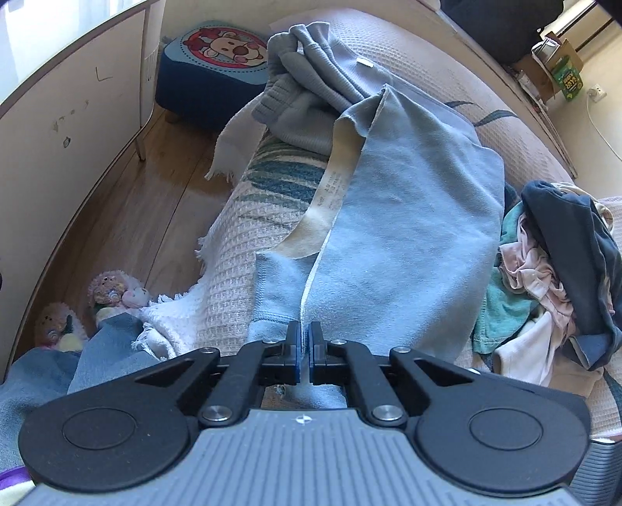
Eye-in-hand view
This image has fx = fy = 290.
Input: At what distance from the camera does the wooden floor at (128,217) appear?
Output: 53.5 centimeters
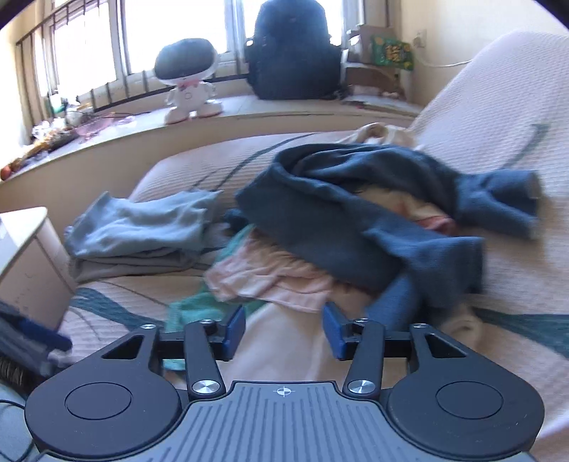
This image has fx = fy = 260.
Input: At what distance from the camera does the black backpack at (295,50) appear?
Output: 79.6 centimeters
